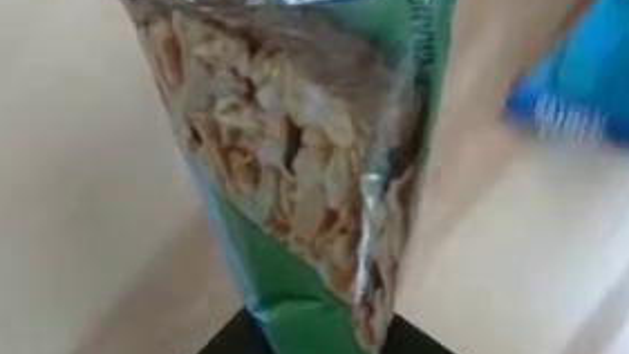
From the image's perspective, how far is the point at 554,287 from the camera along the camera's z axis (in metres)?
0.174

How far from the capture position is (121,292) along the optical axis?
0.133 meters

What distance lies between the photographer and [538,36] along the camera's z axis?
0.164 m

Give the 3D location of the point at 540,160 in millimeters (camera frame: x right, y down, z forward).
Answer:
(50, -4, 168)

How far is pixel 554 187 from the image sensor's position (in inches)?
6.72

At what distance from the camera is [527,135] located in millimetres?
166

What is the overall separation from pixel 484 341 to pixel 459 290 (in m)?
0.015

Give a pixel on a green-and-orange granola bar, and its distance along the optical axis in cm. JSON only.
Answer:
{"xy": [289, 84], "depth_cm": 7.1}

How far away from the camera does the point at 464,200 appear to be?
0.161 m

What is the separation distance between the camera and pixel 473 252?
0.537 ft

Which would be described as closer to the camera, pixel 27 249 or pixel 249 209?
pixel 249 209

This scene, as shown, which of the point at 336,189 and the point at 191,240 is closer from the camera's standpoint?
the point at 336,189

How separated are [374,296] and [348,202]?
1.1 cm

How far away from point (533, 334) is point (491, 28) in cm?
7.1

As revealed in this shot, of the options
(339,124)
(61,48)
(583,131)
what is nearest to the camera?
(339,124)

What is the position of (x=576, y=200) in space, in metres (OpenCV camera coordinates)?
(0.060, 0.006, 0.174)

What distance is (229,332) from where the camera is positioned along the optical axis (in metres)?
0.088
